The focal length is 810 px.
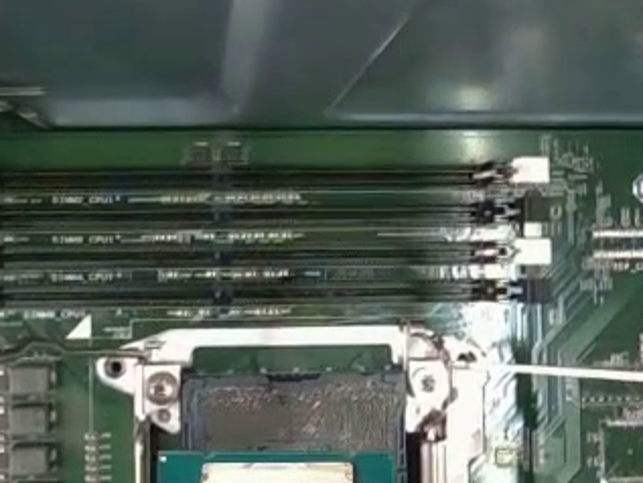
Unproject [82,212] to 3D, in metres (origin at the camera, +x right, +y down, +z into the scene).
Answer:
(-0.063, -0.008, 0.208)

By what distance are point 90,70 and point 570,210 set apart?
13.7 cm

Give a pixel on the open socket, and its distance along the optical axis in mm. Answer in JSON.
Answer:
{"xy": [291, 408], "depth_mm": 213}

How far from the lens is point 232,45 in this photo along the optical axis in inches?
5.81

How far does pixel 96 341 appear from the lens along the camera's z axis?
0.682 ft

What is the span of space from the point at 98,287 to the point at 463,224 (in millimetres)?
99

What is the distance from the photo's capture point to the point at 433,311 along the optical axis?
0.221 m

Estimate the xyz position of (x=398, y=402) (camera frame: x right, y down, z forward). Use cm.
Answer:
(2.0, 4.3, 21.6)

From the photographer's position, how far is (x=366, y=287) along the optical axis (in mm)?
218

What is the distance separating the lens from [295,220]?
216 mm

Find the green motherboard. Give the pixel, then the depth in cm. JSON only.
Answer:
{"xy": [599, 449], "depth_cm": 22.9}

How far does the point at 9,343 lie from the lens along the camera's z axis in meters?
0.204

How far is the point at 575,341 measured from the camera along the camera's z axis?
0.229 metres

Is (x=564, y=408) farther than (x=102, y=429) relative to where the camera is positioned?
Yes

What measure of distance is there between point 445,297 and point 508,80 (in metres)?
0.065

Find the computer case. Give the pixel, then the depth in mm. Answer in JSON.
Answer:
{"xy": [191, 13], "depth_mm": 129}

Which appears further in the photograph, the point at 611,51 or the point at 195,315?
the point at 195,315

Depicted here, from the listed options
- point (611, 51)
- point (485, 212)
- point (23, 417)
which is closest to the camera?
point (611, 51)

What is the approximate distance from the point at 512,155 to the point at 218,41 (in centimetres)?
10.8

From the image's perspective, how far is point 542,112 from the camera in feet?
0.719
